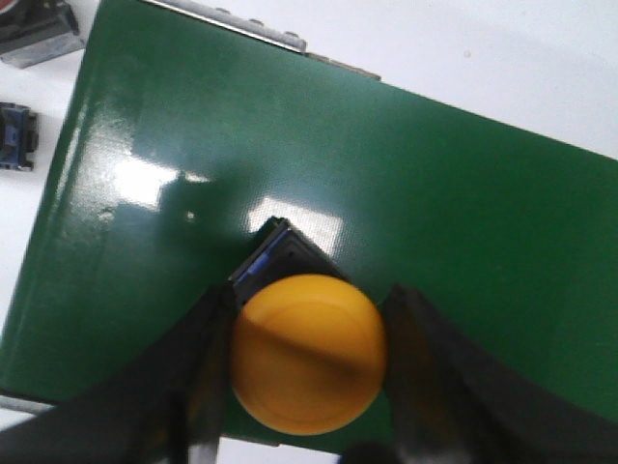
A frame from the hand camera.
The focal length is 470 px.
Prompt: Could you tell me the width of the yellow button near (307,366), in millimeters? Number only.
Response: 39

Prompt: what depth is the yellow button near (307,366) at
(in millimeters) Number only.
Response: 118

